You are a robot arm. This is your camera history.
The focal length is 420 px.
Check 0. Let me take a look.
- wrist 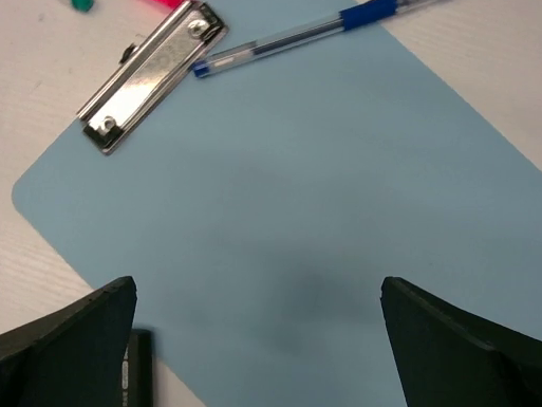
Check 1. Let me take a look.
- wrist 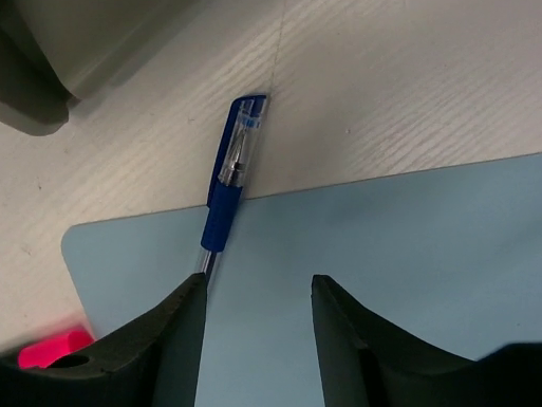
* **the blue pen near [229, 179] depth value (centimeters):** 16.6
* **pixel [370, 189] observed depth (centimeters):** 16.8
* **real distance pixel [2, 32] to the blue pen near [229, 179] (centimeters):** 9.0
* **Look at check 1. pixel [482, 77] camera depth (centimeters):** 15.2
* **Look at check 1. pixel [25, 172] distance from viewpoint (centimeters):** 17.8
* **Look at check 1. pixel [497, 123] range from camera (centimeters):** 15.6
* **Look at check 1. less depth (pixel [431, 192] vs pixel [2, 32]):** pixel [2, 32]
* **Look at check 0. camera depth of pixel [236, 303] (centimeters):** 22.3
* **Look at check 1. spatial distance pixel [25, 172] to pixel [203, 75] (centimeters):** 9.0
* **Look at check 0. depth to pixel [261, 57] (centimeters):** 23.3
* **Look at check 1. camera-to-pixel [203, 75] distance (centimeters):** 15.9
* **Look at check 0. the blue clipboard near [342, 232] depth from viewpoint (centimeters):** 22.4
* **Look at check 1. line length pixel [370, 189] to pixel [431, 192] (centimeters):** 2.4
